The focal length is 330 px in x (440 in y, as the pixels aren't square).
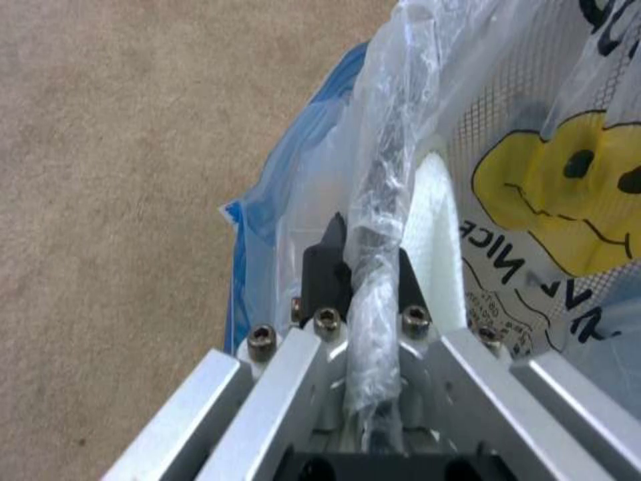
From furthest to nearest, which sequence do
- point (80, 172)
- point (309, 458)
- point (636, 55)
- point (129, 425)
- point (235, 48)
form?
1. point (235, 48)
2. point (80, 172)
3. point (129, 425)
4. point (636, 55)
5. point (309, 458)

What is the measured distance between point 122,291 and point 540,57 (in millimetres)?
430

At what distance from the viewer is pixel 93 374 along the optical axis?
35.1 centimetres

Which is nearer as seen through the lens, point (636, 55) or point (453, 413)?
point (453, 413)

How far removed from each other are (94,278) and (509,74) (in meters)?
0.439

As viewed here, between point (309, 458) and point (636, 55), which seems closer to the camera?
point (309, 458)

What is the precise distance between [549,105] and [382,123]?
11.0 cm

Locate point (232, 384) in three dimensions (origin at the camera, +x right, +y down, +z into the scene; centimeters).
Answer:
(-2.2, 2.7, 8.1)

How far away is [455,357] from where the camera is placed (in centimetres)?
8.1

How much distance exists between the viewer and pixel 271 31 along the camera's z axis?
573 mm

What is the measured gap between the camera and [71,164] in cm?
41.8

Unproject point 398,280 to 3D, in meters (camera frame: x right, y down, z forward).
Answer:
(0.027, 0.010, 0.112)

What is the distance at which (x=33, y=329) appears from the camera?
0.352 meters

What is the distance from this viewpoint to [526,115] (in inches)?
6.73

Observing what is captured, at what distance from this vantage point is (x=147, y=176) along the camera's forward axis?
437 millimetres

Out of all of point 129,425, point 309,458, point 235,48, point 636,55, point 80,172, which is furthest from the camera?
point 235,48

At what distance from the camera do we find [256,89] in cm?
52.4

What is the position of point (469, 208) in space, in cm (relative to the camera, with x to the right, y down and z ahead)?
(9.7, -1.7, 20.9)

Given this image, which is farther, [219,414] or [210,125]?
[210,125]

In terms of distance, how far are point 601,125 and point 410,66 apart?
4.62 inches

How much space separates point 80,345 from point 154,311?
0.261 feet

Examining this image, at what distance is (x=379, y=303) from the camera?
100 mm

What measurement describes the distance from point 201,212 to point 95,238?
0.129 metres
